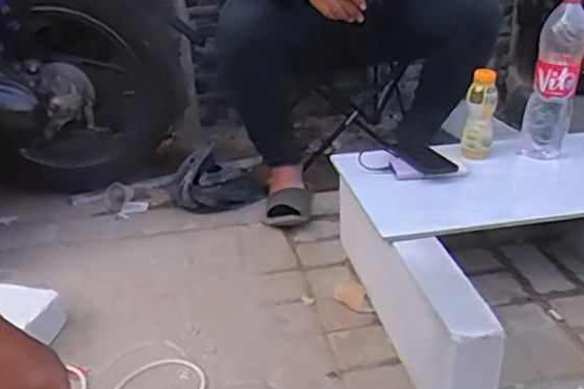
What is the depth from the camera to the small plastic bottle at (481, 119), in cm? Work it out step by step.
Edges: (485, 67), (474, 160)
Physical span across the view ~ 18.6 cm
Span in the image = sqrt((485 - 474)**2 + (160 - 67)**2) = 94 px
Focal length ~ 640 px
Depth = focal length * physical span / span in the image = 640 * 18.6 / 94 = 126.6 cm
